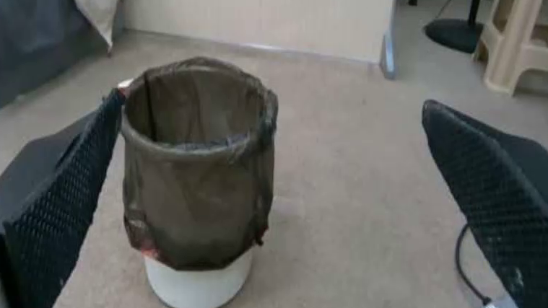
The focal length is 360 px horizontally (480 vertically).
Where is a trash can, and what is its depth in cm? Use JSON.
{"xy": [199, 119], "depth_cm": 66.7}
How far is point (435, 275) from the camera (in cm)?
64.1
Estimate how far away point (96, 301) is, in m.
0.56
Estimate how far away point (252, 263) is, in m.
0.65
